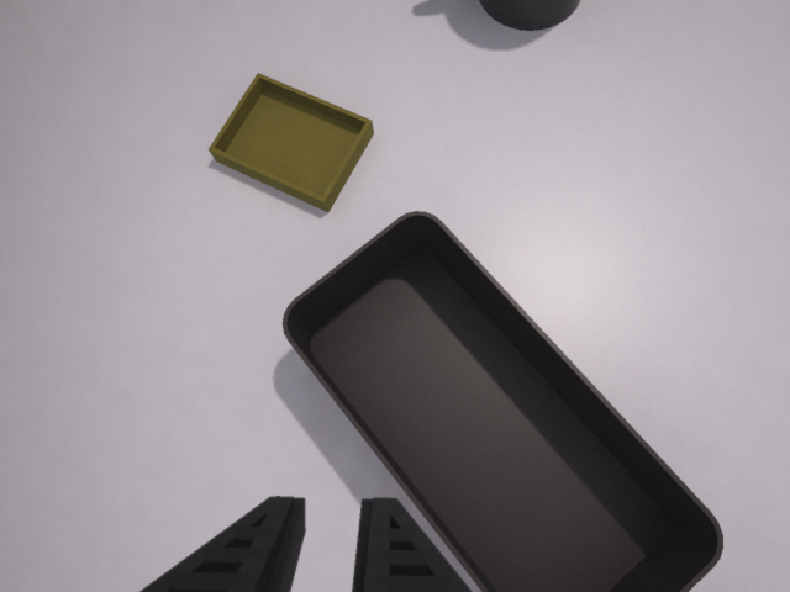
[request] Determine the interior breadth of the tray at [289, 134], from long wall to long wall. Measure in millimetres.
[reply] 67
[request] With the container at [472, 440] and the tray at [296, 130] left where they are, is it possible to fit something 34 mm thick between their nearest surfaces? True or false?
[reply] True.
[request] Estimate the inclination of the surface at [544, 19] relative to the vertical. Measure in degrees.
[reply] 0
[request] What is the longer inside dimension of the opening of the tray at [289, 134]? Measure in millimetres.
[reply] 94
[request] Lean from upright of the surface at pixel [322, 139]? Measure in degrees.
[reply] 90
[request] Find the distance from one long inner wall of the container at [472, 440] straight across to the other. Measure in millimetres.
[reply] 111
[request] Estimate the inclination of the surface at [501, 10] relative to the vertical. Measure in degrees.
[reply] 0
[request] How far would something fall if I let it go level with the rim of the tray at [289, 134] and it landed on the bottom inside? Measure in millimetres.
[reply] 15
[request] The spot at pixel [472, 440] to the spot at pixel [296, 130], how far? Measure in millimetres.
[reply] 269
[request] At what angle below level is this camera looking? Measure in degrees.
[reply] 74
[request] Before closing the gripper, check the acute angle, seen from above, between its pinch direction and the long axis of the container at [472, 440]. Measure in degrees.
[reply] 50
